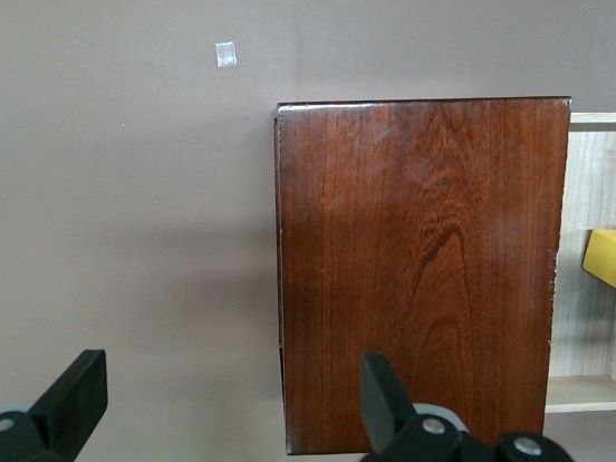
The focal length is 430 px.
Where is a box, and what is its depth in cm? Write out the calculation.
Pixel: (420, 261)
Opposite edges: (278, 278), (553, 272)
Span in the image = sqrt((553 - 278)**2 + (278 - 272)**2) = 275 px
True span ~ 25.5 cm
Depth = focal length * true span / span in the image = 430 * 25.5 / 275 = 39.9 cm
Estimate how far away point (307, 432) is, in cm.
42.1
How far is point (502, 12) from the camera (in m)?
0.557
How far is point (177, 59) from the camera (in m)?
0.563
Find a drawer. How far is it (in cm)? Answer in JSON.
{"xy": [583, 339], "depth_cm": 51.0}
